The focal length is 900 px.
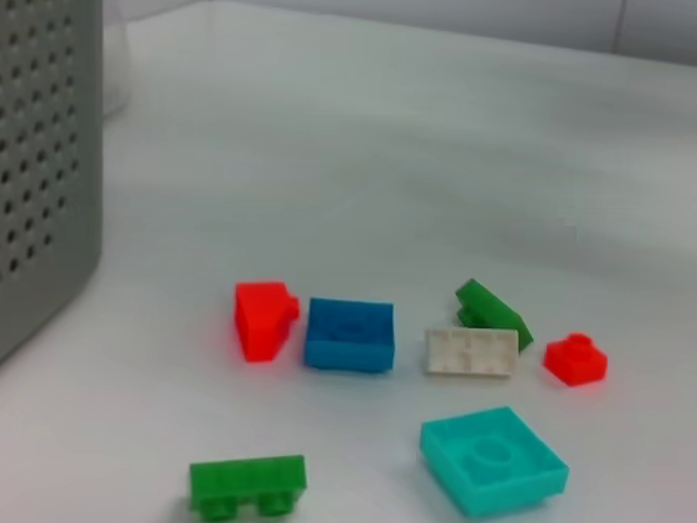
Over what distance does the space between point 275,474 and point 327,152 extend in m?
0.302

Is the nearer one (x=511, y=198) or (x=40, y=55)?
(x=40, y=55)

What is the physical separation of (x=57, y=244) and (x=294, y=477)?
0.421 feet

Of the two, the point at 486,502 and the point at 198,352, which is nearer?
the point at 486,502

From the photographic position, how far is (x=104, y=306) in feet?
1.147

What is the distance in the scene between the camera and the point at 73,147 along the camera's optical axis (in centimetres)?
31.4

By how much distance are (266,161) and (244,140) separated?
1.39 inches

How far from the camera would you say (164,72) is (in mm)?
651

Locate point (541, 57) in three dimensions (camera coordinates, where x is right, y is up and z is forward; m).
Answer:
(0.164, 0.175, 0.776)

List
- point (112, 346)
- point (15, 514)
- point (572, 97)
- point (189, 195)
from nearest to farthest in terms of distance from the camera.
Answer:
point (15, 514)
point (112, 346)
point (189, 195)
point (572, 97)

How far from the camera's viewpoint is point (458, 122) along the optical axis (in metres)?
0.594

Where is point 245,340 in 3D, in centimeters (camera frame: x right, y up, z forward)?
(-3.7, -2.9, 32.5)

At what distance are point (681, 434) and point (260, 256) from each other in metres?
0.184

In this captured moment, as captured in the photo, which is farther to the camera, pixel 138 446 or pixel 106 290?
pixel 106 290

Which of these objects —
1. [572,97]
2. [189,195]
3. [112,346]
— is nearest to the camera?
[112,346]

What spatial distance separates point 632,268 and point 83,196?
0.244 meters

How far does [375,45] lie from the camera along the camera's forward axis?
2.542ft

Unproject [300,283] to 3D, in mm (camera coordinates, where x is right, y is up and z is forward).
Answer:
(-20, -9, 380)

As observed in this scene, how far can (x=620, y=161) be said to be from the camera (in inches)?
21.70

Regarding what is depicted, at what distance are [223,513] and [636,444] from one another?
0.455 ft

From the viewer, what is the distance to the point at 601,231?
454 millimetres

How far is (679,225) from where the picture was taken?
1.534 feet

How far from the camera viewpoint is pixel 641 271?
0.418m
